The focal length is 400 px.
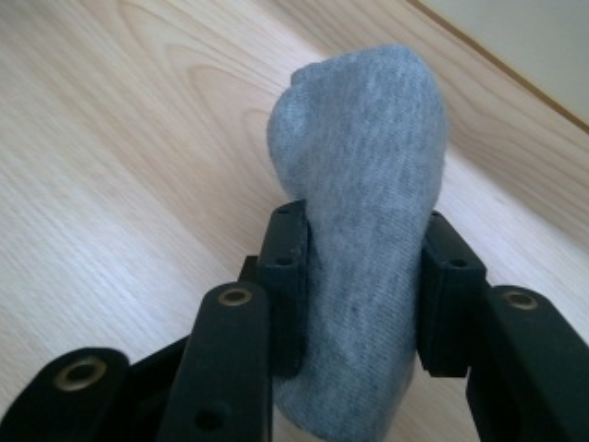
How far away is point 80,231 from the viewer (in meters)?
0.147

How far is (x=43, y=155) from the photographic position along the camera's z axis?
6.10 inches

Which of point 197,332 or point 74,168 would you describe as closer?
point 197,332

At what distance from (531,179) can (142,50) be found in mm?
160

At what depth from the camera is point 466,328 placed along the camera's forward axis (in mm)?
75

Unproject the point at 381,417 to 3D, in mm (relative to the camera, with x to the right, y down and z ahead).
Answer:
(18, 40, 81)

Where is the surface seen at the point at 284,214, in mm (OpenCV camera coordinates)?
(-2, -2, 96)

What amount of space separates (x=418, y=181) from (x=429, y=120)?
0.55 inches

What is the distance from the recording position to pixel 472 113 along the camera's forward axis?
0.494 ft

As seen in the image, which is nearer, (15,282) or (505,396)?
(505,396)

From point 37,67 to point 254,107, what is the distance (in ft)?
0.292

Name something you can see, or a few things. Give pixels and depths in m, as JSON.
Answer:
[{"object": "rolled grey sock", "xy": [358, 157], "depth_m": 0.082}]

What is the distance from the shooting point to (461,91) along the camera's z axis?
0.153m

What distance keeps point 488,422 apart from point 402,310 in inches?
0.94

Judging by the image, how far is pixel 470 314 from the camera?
0.240 ft

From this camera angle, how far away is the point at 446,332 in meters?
0.076

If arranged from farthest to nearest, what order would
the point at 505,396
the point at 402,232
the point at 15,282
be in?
the point at 15,282
the point at 402,232
the point at 505,396

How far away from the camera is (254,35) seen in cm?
16.4
